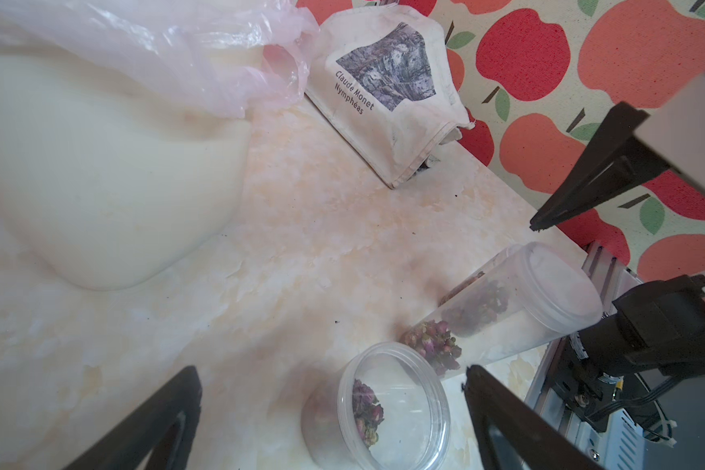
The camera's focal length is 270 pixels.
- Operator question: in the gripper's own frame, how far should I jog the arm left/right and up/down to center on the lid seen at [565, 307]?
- 15.1 cm right, 3.7 cm down
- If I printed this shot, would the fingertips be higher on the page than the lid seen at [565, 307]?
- No
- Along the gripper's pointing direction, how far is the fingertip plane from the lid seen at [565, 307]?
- About 7.1 cm
